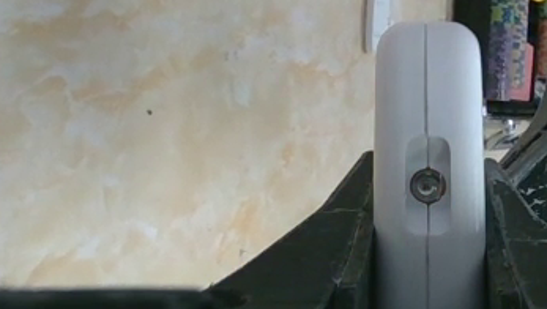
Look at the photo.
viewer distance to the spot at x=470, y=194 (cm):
10
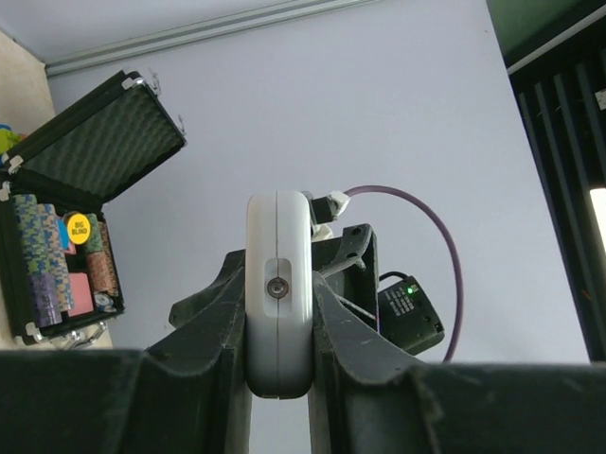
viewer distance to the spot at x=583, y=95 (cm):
211
